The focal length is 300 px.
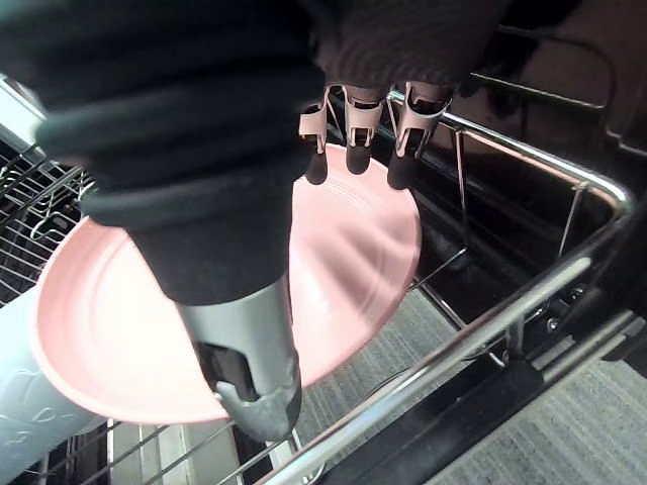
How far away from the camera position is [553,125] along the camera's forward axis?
12.9cm

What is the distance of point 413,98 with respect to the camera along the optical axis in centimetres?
11.1

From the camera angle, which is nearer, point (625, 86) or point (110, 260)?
point (625, 86)

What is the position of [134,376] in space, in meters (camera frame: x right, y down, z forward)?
(-0.093, 0.063, 0.161)

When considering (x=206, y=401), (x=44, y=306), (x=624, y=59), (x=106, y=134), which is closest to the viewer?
(x=106, y=134)

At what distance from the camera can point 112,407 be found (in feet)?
0.447

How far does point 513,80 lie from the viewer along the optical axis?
132 millimetres

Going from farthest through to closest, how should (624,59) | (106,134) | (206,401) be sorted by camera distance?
(206,401)
(624,59)
(106,134)

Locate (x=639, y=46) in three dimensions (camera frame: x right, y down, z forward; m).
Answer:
(0.102, -0.065, 0.092)

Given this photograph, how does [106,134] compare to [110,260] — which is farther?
[110,260]

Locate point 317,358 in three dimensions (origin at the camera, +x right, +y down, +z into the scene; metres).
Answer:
(0.001, 0.046, 0.136)

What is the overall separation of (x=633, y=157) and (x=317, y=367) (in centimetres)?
14.5

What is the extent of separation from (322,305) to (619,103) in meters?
0.145

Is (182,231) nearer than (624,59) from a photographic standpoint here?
Yes

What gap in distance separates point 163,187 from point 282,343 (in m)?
0.042

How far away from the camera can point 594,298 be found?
0.139 metres

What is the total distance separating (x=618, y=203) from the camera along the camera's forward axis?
0.338 ft

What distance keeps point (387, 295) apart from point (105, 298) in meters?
0.175

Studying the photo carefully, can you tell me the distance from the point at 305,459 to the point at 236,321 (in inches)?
2.96

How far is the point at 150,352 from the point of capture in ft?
0.573

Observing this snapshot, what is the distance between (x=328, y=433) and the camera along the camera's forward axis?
111 mm

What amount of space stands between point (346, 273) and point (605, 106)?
5.03 inches

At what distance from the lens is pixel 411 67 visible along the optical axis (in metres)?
0.062
